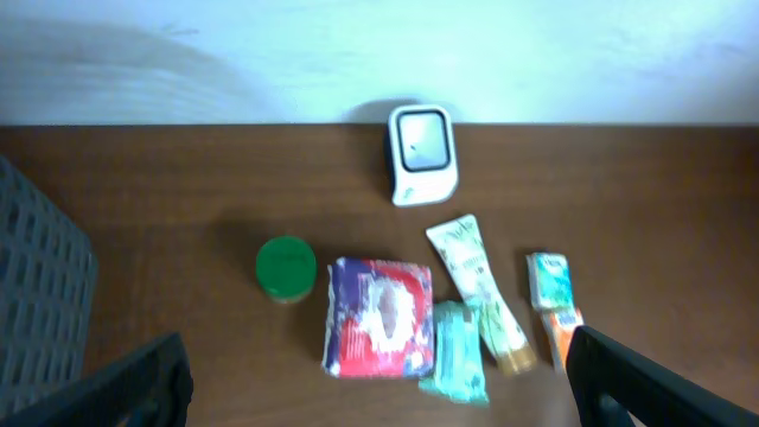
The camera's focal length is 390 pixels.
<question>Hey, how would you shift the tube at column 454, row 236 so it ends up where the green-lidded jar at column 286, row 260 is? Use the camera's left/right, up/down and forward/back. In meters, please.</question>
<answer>0.210 to the left, 0.020 down and 0.118 back</answer>
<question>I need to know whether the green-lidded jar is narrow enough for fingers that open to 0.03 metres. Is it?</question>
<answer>No</answer>
